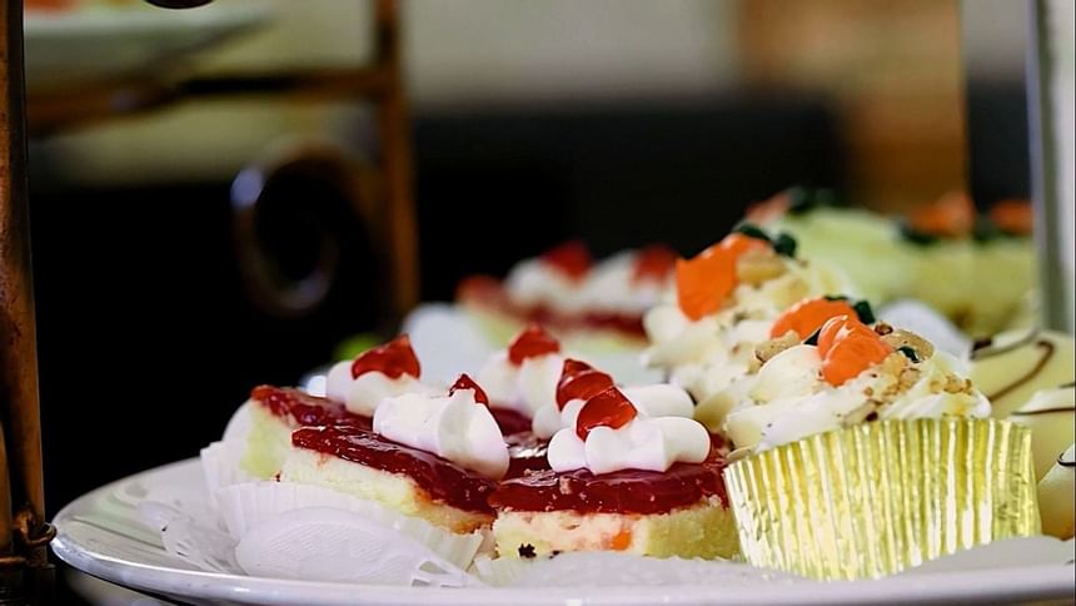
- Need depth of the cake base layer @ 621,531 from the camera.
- Around 37.7 centimeters
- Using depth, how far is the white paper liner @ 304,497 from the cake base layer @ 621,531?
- Around 6.0 centimeters
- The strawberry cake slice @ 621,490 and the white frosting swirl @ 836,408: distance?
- Around 4.1 centimeters
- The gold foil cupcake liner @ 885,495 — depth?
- Around 36.2 centimeters
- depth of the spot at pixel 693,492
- Around 38.5 centimeters
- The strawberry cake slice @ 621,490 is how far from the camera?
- Around 38.0 centimeters
